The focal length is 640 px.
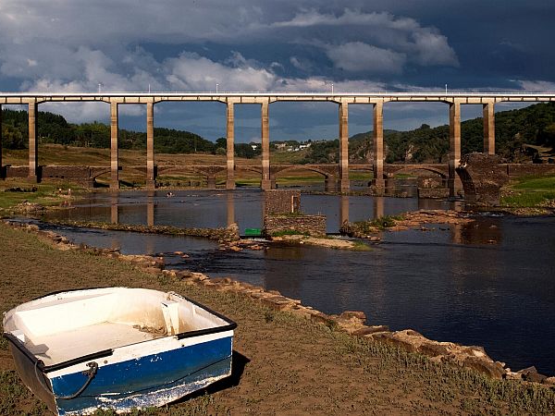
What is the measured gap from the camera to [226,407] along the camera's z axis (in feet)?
27.8

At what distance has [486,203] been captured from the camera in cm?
5964

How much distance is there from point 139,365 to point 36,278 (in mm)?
10831

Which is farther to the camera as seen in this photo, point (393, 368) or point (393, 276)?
point (393, 276)

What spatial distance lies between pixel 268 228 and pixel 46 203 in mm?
37104

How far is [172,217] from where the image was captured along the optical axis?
5002cm

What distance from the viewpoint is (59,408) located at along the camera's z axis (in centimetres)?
731

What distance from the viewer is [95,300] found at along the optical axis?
10478mm

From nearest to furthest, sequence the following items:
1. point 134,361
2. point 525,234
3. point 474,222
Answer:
point 134,361 < point 525,234 < point 474,222

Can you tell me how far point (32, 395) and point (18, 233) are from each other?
22.8 m

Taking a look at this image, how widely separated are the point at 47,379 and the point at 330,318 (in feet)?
25.9

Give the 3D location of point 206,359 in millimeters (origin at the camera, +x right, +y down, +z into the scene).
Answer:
(-939, 2007, 8447)

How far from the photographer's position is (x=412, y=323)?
15.6 metres

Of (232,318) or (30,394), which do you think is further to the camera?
(232,318)

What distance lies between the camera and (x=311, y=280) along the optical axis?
21711mm

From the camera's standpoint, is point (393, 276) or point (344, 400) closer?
point (344, 400)

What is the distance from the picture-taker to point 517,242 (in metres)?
33.8

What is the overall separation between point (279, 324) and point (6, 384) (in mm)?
6097

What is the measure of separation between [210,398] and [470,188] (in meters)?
56.5

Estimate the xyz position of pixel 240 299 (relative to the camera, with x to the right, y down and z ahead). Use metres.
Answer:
(-0.96, 2.32, 16.25)

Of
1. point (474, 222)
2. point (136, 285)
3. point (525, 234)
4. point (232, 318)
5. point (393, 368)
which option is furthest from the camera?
point (474, 222)

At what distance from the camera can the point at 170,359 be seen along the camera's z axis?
800 cm

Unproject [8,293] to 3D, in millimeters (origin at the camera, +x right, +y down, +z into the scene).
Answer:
(-6378, 2033, 14883)
